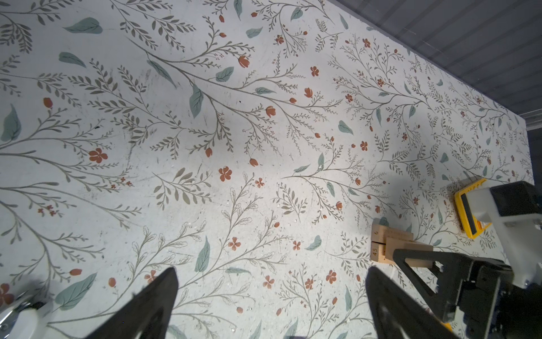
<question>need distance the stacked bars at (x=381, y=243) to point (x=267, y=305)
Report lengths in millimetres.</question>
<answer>~190 millimetres</answer>
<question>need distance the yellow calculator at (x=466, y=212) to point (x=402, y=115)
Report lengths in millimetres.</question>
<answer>~216 millimetres</answer>
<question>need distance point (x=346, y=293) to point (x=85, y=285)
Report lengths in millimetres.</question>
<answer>~303 millimetres</answer>
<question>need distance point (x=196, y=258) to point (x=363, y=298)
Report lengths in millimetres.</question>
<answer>~244 millimetres</answer>
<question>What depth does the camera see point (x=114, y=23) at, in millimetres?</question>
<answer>~217 millimetres</answer>
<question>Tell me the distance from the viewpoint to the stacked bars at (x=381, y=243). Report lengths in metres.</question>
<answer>~0.291 metres</answer>
